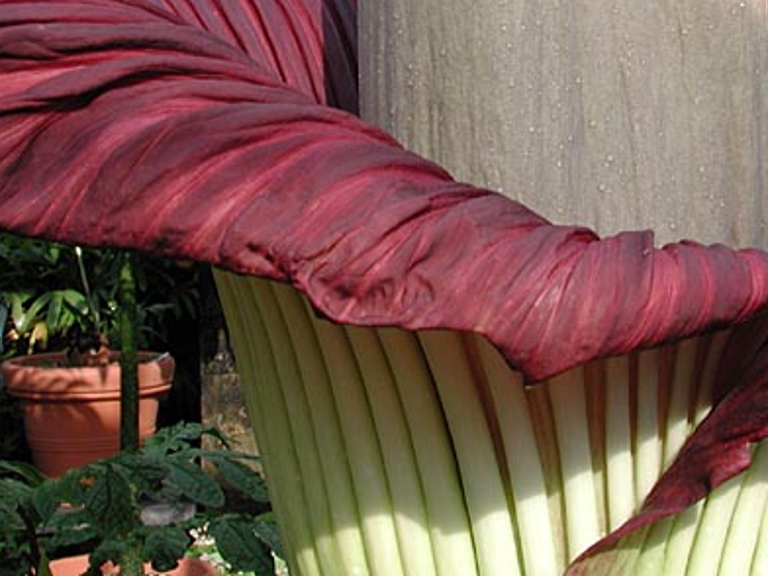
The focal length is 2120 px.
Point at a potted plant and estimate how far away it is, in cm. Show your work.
Location: (87, 369)
Edge pixels: (81, 465), (87, 253)
Span in the image = sqrt((87 - 81)**2 + (465 - 253)**2) = 212 px
Actual span ~ 37.2 cm
Distance from the camera = focal length * actual span / span in the image = 2120 * 37.2 / 212 = 372.0 cm
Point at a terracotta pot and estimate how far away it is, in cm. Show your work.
Location: (81, 406)
Edge pixels: (24, 416), (169, 388)
Span in the image = sqrt((169 - 24)**2 + (416 - 388)**2) = 148 px
Actual span ~ 25.7 cm
Distance from the camera = focal length * actual span / span in the image = 2120 * 25.7 / 148 = 368.1 cm
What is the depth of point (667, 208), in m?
1.837
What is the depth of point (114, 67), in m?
1.731
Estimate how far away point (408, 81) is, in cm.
183.0
